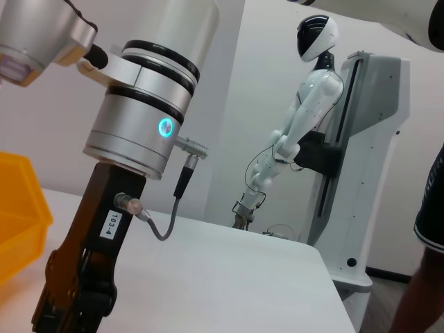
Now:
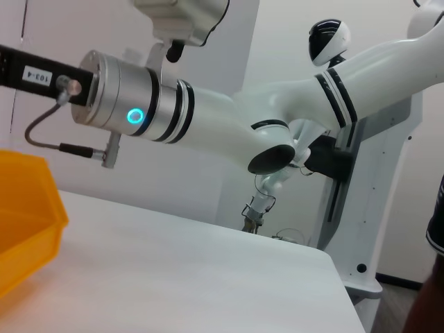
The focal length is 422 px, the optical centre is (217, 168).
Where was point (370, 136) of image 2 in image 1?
[358, 131]
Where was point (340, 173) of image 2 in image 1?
[330, 168]
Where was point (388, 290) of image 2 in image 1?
[378, 283]
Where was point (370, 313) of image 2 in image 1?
[360, 307]
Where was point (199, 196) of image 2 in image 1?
[188, 193]
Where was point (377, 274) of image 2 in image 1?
[367, 268]
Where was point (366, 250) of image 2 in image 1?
[356, 244]
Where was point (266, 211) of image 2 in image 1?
[257, 207]
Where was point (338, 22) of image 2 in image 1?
[326, 18]
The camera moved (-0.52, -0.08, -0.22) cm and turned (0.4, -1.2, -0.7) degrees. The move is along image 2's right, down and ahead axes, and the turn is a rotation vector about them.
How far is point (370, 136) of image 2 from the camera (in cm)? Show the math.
In image 1: (358, 131)
Lens distortion: small
With the camera's turn undone = (358, 131) rotated by (-0.4, 1.2, 0.7) degrees = (368, 135)
Shift in x = 368 − 370 = -2 px, too small to triangulate
Depth ≈ 189.1 cm
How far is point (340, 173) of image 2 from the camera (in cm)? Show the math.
In image 1: (330, 168)
Lens distortion: small
With the camera's turn undone = (330, 168) rotated by (-0.4, 1.2, 0.7) degrees = (340, 172)
Shift in y = 172 − 173 = -1 px, too small to triangulate
Depth ≈ 195.8 cm
